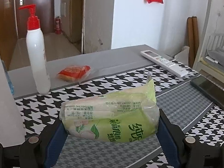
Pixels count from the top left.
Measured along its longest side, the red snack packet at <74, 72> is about 8.5 cm.
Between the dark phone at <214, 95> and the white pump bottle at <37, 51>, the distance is 45.1 cm.
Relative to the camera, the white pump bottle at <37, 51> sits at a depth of 25.8 cm.
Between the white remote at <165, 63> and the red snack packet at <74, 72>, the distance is 28.7 cm.
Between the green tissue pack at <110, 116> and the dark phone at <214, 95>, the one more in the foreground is the green tissue pack.
